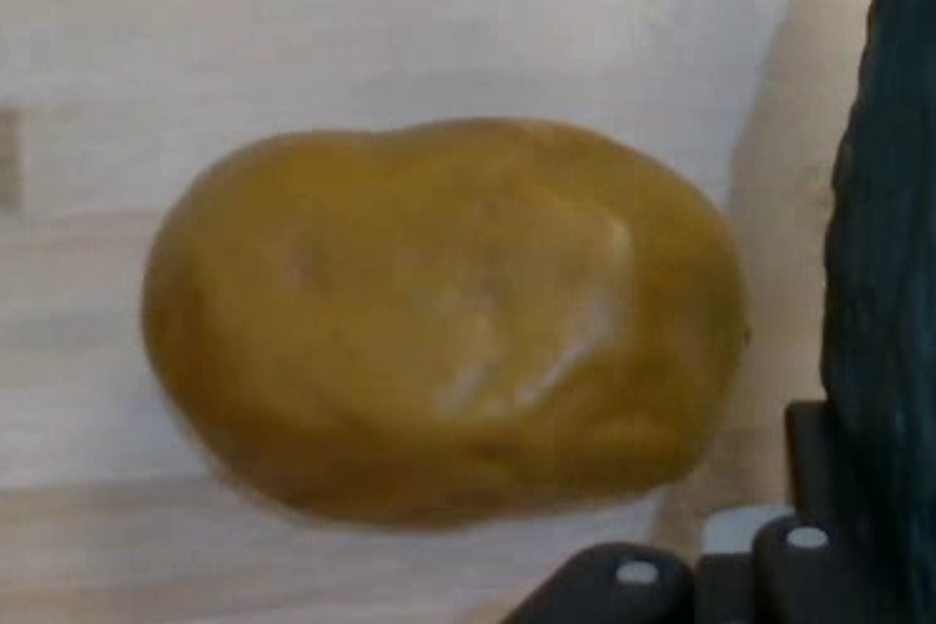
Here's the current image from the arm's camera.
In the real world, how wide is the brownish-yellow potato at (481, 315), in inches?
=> Looks like 2.3 in.
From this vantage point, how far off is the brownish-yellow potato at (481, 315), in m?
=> It's about 0.214 m away.
